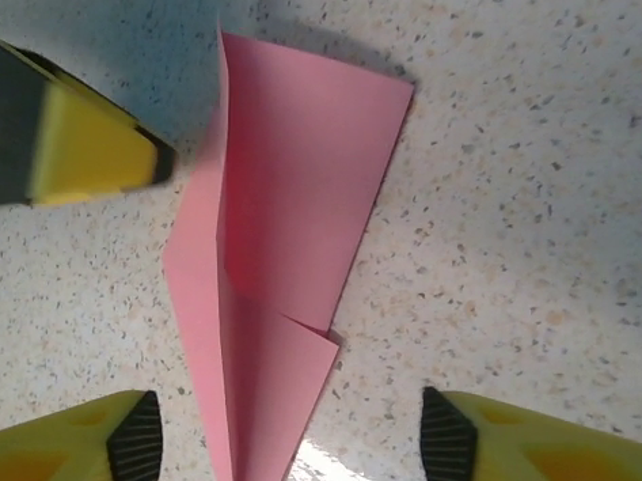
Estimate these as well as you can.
Prompt: How far do you have to raise or lower the gripper, in its own frame, to point straight at the paper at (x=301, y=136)?
Response: 0.8 cm up

Prompt: How far should the hand move laterally to line up with the paper?
Response: 0.5 cm right

Prompt: What's the forward offset of the paper from the fingertips along the tool axis?
Response: 13.9 cm

